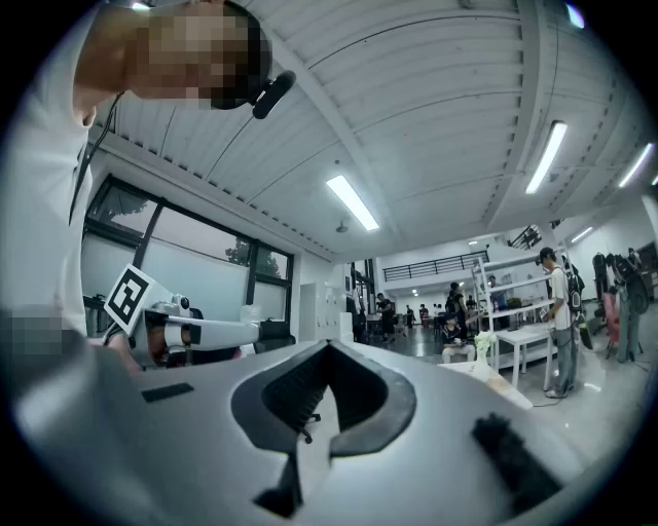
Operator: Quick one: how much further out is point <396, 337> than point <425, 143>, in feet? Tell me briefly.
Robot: That's about 10.7 ft.
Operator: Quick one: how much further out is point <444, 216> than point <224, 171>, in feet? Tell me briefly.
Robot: That's about 3.0 ft.
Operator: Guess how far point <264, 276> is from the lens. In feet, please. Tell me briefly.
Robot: The camera is 9.0 ft from point <264, 276>.
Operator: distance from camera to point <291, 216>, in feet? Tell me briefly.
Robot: 8.5 ft or so.
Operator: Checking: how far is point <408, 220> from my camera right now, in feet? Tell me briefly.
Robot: Roughly 8.8 ft from the viewpoint.
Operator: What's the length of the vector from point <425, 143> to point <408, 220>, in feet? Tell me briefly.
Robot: approx 5.1 ft
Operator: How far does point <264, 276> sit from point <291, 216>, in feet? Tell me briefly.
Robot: That's roughly 4.0 ft.
